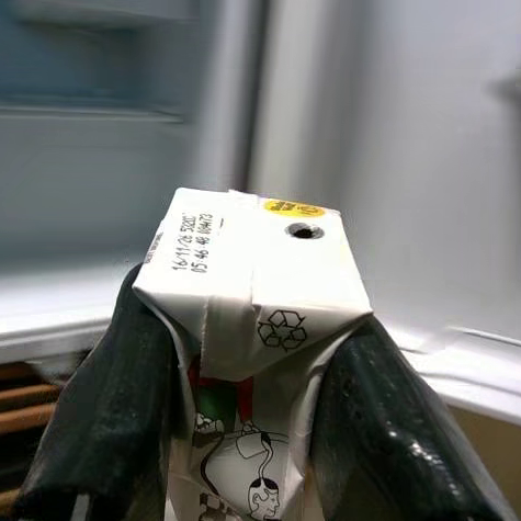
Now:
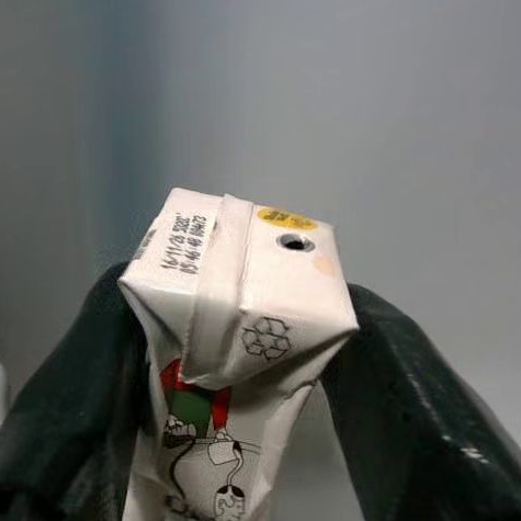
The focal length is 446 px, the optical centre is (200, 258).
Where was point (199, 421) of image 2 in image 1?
moved
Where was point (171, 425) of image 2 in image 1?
moved
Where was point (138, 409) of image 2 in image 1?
on the gripper
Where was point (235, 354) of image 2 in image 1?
moved
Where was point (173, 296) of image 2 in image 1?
moved
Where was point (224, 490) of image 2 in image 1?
moved
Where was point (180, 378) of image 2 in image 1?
moved
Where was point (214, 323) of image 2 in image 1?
moved
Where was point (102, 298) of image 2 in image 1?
on the gripper
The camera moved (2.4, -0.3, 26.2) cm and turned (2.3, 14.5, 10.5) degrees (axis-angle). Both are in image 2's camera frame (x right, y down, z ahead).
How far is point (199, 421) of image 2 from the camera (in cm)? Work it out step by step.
In image 1: it moved, so can't triangulate
Depth ≈ 7.9 cm
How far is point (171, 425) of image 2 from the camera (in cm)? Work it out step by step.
In image 1: it moved, so can't triangulate
Depth ≈ 7.9 cm
